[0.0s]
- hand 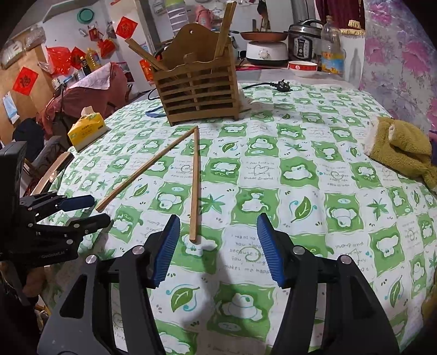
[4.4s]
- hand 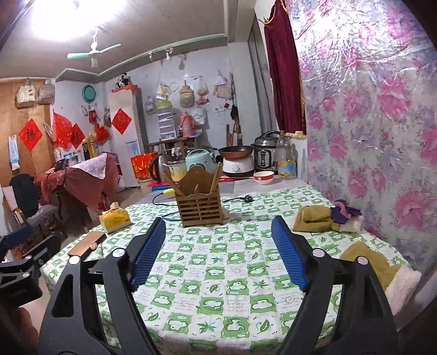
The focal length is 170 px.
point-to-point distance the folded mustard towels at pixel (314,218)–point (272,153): 73.4 cm
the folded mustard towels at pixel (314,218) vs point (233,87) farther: point (233,87)
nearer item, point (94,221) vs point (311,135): point (311,135)
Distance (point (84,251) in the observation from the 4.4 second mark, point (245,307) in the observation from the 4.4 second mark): 48.9 cm
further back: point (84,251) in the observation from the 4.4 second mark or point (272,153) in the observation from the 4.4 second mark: point (272,153) in the observation from the 4.4 second mark
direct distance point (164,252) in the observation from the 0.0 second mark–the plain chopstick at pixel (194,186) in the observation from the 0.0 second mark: 10.9 cm
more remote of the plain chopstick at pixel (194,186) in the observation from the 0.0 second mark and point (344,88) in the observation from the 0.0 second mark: point (344,88) in the observation from the 0.0 second mark
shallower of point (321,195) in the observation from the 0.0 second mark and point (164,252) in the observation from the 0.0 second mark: point (164,252) in the observation from the 0.0 second mark
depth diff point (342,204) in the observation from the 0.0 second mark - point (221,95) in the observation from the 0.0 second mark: -14.0 cm
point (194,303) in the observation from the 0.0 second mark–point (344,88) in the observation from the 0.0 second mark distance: 61.5 cm
